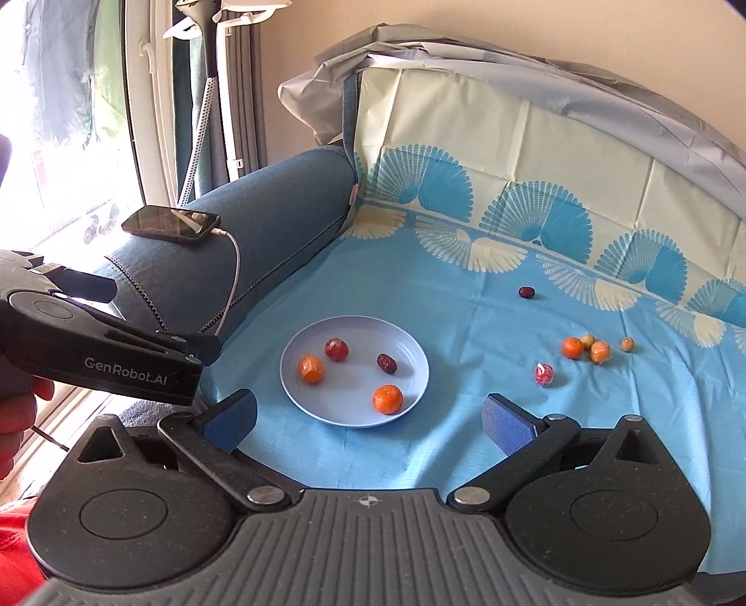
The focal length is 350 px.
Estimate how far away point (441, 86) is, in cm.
66.1
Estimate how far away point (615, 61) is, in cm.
54.1
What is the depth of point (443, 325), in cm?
56.8
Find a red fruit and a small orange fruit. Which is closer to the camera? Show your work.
Red fruit: pixel (335, 350), depth ≈ 47.9 cm
Small orange fruit: pixel (387, 398), depth ≈ 41.5 cm
Comparison: 41.5 < 47.9
Closer: small orange fruit
